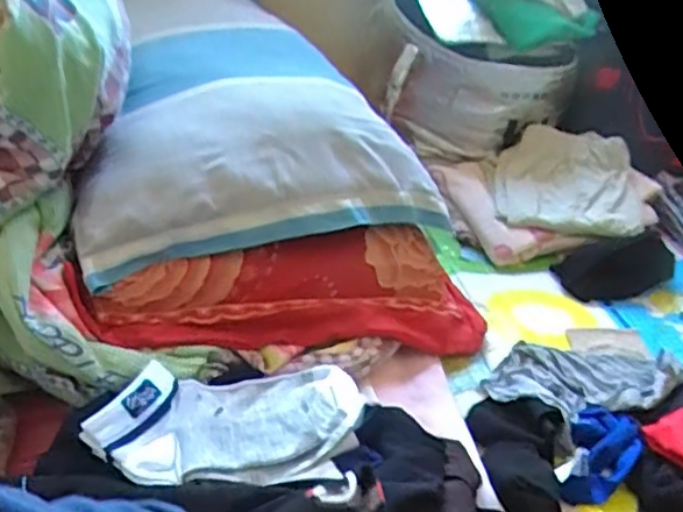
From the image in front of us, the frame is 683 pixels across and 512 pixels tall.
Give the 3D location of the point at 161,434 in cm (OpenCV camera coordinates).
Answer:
(-13.3, 13.2, 50.3)

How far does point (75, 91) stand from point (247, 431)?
0.355 metres

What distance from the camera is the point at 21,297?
0.542m

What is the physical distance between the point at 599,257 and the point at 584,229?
0.164 feet

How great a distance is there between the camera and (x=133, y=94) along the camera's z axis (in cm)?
72.7

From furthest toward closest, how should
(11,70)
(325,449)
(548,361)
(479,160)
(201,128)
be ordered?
(479,160)
(548,361)
(201,128)
(11,70)
(325,449)

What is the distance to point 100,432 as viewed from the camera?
0.485 metres

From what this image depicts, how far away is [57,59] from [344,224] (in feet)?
0.973

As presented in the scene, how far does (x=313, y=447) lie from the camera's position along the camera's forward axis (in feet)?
1.649

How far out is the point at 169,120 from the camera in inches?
26.76

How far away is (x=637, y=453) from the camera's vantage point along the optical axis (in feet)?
2.050

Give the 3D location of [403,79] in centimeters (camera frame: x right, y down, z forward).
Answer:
(9.4, -26.8, 103.3)

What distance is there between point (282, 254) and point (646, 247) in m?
0.501

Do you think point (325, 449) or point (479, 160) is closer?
point (325, 449)

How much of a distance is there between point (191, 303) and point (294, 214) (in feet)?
0.422

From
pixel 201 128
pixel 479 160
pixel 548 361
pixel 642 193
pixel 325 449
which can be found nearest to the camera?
pixel 325 449

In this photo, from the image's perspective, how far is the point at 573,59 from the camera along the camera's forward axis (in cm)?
98.2

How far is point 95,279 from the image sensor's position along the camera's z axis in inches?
22.98

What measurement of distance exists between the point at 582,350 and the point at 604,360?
0.98 inches

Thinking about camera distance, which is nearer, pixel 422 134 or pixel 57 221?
pixel 57 221

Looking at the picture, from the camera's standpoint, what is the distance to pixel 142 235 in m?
0.610

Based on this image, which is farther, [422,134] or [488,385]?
[422,134]

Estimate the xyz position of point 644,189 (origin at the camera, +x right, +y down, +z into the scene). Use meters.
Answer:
(0.431, -0.095, 0.968)
